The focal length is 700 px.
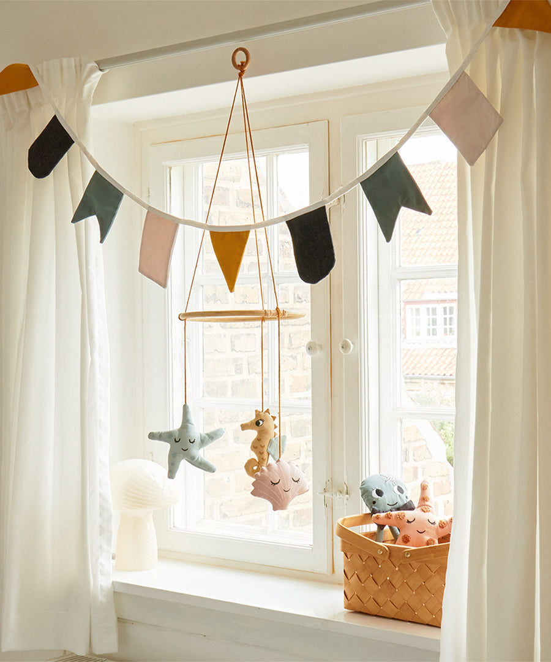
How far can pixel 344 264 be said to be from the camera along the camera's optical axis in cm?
182

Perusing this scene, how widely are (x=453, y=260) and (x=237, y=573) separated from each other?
103 centimetres

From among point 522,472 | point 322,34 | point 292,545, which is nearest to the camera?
point 522,472

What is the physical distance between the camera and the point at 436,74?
1.69m

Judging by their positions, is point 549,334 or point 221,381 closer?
point 549,334

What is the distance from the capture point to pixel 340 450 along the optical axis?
6.03ft

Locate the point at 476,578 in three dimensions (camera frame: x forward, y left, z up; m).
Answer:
(1.33, -0.38, -0.47)

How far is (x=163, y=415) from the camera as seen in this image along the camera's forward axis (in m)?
2.10

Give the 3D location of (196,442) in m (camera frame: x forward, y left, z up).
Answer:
(1.71, 0.19, -0.27)

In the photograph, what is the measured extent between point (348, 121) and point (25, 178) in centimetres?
87

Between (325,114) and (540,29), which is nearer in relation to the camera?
(540,29)

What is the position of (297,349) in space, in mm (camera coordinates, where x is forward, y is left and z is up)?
(1929, -60, -50)

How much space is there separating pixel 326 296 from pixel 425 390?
1.17 feet

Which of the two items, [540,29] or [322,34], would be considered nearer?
[540,29]

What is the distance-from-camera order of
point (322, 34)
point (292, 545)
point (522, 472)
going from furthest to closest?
point (292, 545), point (322, 34), point (522, 472)

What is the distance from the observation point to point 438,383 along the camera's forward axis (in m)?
1.78

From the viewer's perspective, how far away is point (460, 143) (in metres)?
1.36

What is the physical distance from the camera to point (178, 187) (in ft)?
6.89

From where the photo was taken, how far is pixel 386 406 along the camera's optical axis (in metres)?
1.83

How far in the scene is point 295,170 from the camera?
6.31ft

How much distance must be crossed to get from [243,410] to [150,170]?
0.77m

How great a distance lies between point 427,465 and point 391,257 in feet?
1.80

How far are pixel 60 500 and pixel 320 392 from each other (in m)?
0.74
